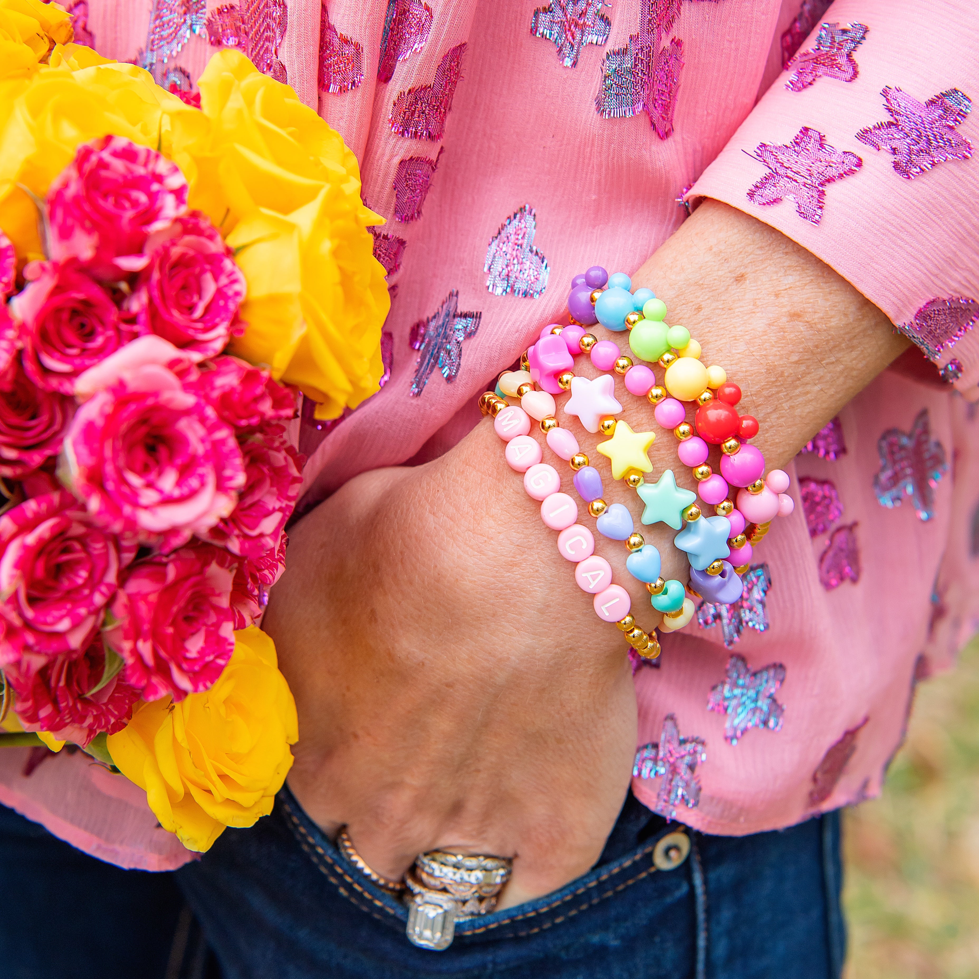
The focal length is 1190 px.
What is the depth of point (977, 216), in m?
0.247
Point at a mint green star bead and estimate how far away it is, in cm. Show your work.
Pixel: (665, 501)
Edges: (655, 482), (678, 529)
Size in pixels = √((678 − 655)² + (529 − 482)²) = 52 px
Real size ≈ 1.0 cm
Depth = focal length × real size ÷ size in pixels = 1190 × 1.0 ÷ 52 = 22.9 cm
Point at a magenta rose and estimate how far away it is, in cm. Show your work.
Pixel: (154, 458)
Edges: (89, 399), (220, 519)
Size in pixels = √((220 − 89)² + (519 − 399)²) = 178 px
Real size ≈ 2.9 cm
Depth = focal length × real size ÷ size in pixels = 1190 × 2.9 ÷ 178 = 19.4 cm
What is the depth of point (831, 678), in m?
0.301
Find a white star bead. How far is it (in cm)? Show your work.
Pixel: (592, 401)
Edges: (577, 417), (613, 377)
Size in pixels = √((613 − 577)² + (417 − 377)²) = 54 px
Real size ≈ 1.1 cm
Depth = focal length × real size ÷ size in pixels = 1190 × 1.1 ÷ 54 = 24.2 cm
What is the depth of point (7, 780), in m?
0.305
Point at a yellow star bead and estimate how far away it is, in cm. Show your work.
Pixel: (628, 450)
Edges: (612, 477), (644, 432)
Size in pixels = √((644 − 612)² + (477 − 432)²) = 55 px
Real size ≈ 1.1 cm
Depth = focal length × real size ÷ size in pixels = 1190 × 1.1 ÷ 55 = 23.8 cm
